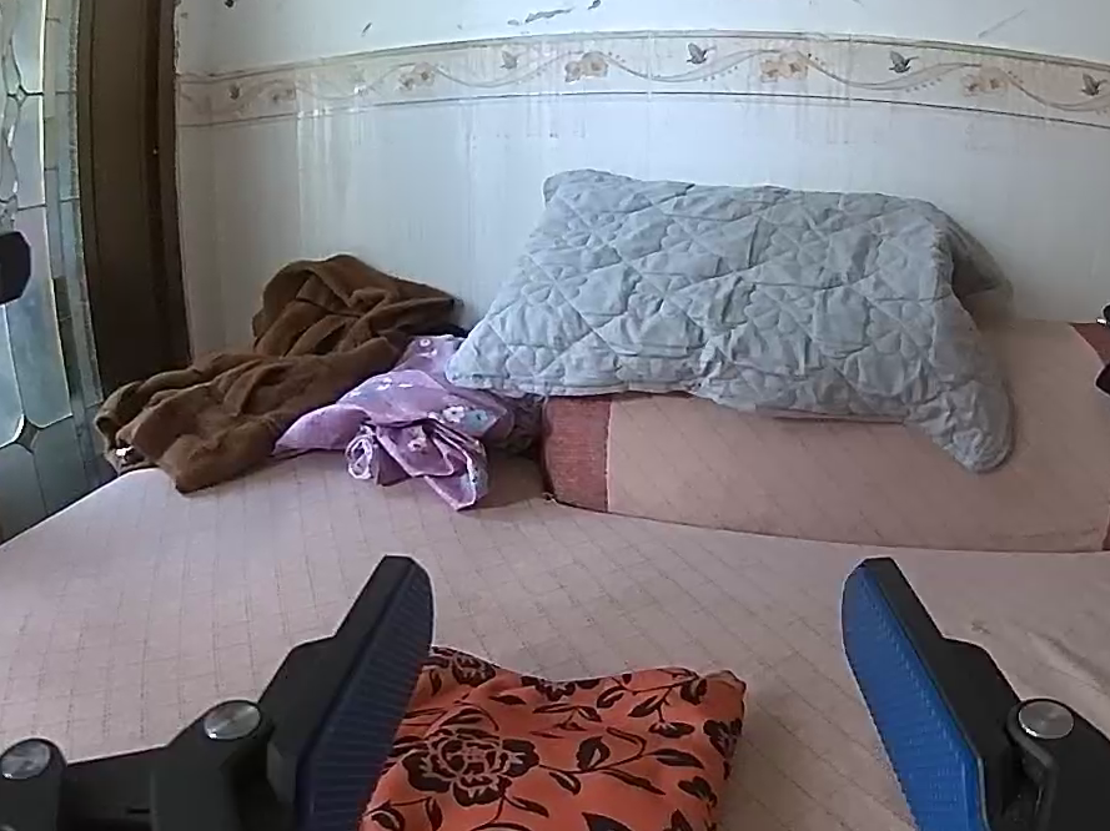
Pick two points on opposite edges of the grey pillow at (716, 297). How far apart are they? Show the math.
Physical span ≈ 57.1 cm
Edge pixels: (516, 265), (982, 341)
Span in pixels = √((982 − 516)² + (341 − 265)²) = 472 px
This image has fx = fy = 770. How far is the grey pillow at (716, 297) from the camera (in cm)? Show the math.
Distance from the camera = focal length × physical span / span in pixels = 770 × 57.1 / 472 = 93.2 cm
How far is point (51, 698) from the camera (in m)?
0.457
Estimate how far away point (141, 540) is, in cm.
73.1
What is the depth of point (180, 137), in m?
1.258
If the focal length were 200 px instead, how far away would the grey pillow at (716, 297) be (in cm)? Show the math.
Distance from the camera = focal length × physical span / span in pixels = 200 × 57.1 / 472 = 24.2 cm
